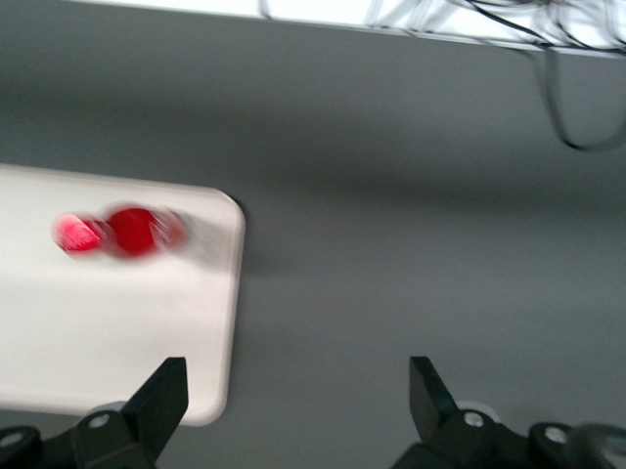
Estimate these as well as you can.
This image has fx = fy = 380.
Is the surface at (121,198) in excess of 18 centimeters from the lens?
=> Yes.
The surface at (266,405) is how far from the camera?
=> 44.1 centimeters.
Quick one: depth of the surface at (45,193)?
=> 41.8 centimeters.
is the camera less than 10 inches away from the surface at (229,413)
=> No.
